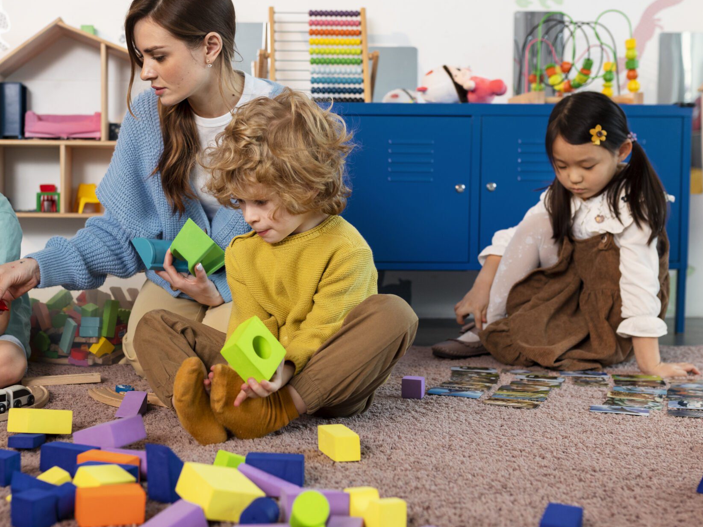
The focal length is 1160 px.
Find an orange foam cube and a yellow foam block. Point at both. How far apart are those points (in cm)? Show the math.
Orange foam cube: at (110, 505), depth ≈ 159.9 cm
Yellow foam block: at (217, 490), depth ≈ 158.2 cm
Gap in the image plane ≈ 15.1 cm
Depth gap = 159.9 − 158.2 = 1.7 cm
Straight-line distance = √(gap in the image plane² + depth gap²) = √(15.1² + 1.7²) = 15.2 cm
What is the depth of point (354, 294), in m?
2.15
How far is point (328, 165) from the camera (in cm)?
211.4
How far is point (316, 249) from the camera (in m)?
2.15
